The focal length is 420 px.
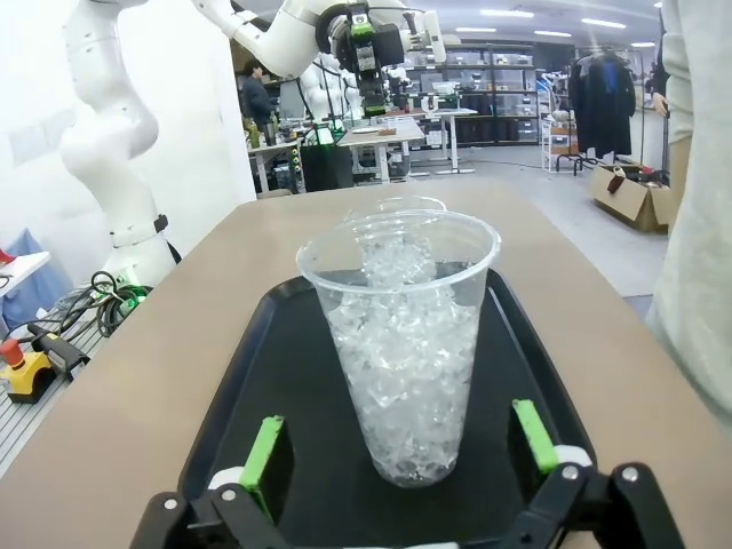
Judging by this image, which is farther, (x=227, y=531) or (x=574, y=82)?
(x=574, y=82)

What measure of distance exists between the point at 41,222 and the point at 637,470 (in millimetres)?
2702

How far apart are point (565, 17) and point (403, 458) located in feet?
22.402

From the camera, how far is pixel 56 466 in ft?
0.843

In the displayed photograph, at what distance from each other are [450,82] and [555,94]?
1530 millimetres

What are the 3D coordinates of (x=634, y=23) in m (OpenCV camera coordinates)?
(4.312, -4.124, 4.491)

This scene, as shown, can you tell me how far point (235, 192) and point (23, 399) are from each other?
1421 millimetres

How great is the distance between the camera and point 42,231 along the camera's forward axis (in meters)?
1.957

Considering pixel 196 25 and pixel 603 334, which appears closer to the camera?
pixel 603 334

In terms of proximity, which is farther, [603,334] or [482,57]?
[482,57]

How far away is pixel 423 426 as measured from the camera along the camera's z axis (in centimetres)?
19.6

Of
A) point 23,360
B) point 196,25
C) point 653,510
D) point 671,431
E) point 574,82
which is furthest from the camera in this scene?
point 574,82

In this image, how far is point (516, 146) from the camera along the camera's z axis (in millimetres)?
5570

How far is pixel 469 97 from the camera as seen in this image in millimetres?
5312

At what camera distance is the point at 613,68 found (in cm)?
299.9

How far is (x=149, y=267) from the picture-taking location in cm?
76.7

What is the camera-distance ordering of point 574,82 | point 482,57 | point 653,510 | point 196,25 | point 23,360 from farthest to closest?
point 482,57 → point 574,82 → point 196,25 → point 23,360 → point 653,510

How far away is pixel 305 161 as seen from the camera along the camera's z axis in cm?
327.6

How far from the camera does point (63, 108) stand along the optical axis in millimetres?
1641

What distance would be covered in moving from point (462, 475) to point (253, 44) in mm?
685

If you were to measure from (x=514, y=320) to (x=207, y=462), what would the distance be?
27.0cm

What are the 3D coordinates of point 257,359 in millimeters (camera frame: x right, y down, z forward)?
(-89, 64, 361)

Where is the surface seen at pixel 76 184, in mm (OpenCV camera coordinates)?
(-1509, -552, 1834)
